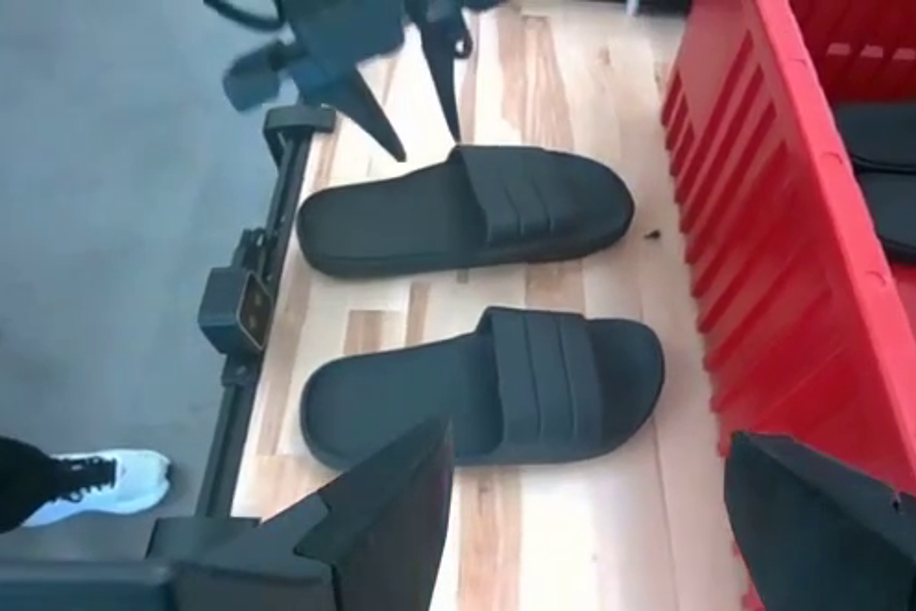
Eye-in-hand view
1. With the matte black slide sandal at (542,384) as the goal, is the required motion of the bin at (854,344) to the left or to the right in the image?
Left
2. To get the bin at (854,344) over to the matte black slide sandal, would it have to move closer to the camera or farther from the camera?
Farther
